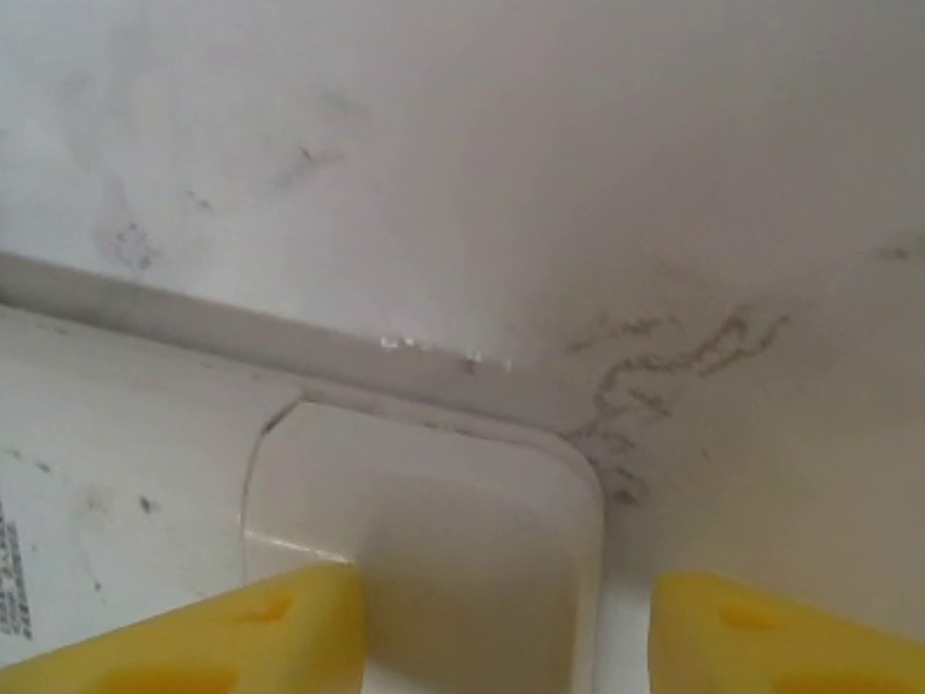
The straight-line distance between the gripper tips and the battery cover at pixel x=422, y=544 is 0.01 metres.
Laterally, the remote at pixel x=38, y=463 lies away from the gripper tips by 0.06 metres to the left.
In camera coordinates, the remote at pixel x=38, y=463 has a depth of 0.11 metres.
